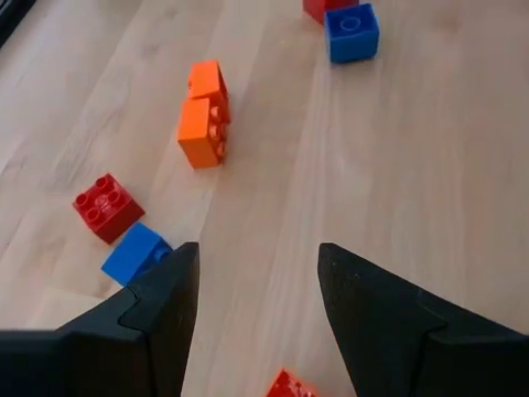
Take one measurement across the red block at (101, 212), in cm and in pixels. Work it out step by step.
Real size ≈ 3.1 cm
Edge pixels: (88, 225), (126, 191)
Size in the image = sqrt((126 - 88)^2 + (225 - 191)^2) = 51 px
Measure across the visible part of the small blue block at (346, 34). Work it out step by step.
Real size ≈ 3.4 cm
Edge pixels: (326, 38), (379, 29)
Size in the image = sqrt((379 - 326)^2 + (38 - 29)^2) = 54 px
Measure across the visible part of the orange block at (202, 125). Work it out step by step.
Real size ≈ 4.3 cm
Edge pixels: (202, 99), (202, 167)
Size in the image = 167 - 99 = 68 px
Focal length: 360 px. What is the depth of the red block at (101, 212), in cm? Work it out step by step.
Depth = focal length * real size / size in the image = 360 * 3.1 / 51 = 21.9 cm
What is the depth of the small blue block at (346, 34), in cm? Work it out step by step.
Depth = focal length * real size / size in the image = 360 * 3.4 / 54 = 22.7 cm
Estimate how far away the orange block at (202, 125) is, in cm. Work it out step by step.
Depth = focal length * real size / size in the image = 360 * 4.3 / 68 = 22.8 cm
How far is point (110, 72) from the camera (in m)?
0.32
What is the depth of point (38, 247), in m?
0.24
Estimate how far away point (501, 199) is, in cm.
18.4
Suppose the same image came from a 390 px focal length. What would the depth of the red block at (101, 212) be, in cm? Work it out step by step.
Depth = focal length * real size / size in the image = 390 * 3.1 / 51 = 23.7 cm
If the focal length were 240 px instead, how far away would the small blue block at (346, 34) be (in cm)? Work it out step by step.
Depth = focal length * real size / size in the image = 240 * 3.4 / 54 = 15.1 cm
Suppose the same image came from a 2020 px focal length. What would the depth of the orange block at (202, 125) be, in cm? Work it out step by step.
Depth = focal length * real size / size in the image = 2020 * 4.3 / 68 = 127.7 cm
